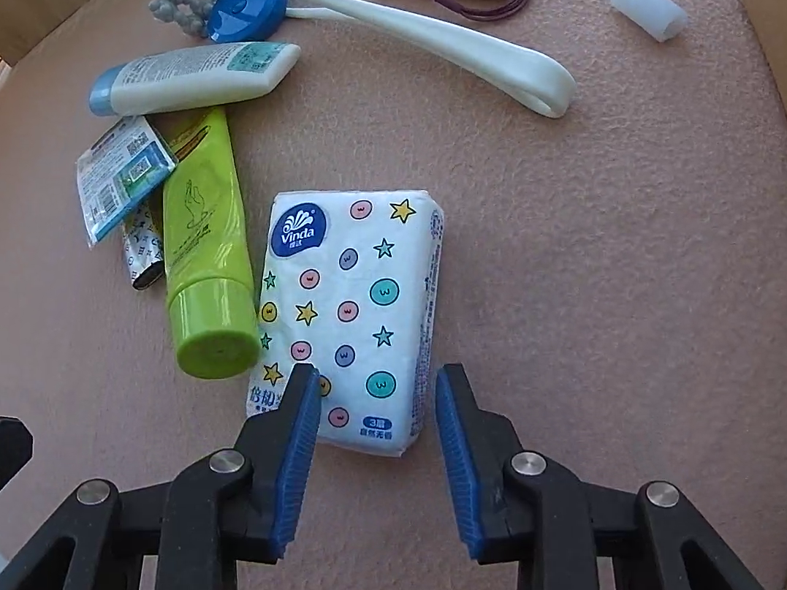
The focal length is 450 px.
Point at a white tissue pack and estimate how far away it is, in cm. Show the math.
Pixel: (351, 263)
Opposite edges: (332, 442), (362, 192)
Size in the image = √((362 - 332)² + (442 - 192)²) = 252 px
Physical size ≈ 7.4 cm
Distance = focal length × physical size / size in the image = 450 × 7.4 / 252 = 13.2 cm
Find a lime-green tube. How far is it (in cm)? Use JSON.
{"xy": [205, 246], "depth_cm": 14.7}
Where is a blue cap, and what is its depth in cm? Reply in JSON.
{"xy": [246, 12], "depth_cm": 21.3}
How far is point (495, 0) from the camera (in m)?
0.170
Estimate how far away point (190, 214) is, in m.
0.166
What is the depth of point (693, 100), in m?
0.129
